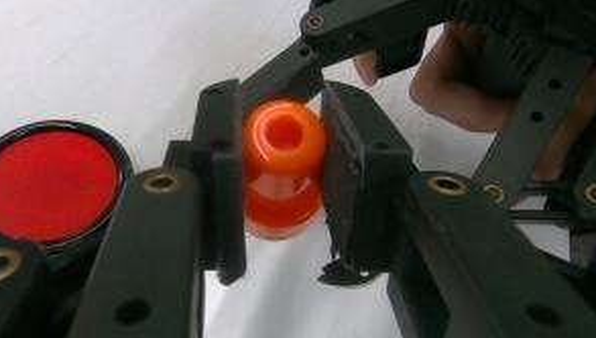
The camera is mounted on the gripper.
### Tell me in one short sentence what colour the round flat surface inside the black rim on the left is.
It is red.

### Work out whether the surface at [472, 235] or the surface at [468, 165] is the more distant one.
the surface at [468, 165]

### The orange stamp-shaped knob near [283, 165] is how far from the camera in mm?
104 mm

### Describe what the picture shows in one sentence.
A black two-jawed gripper is around a shiny orange knob-like object over a pale surface, with a round red pad in a black rim on the left and part of a person's hand at the upper right.

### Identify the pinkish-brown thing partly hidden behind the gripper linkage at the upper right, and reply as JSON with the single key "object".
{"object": "hand"}

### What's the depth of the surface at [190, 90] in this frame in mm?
240 mm

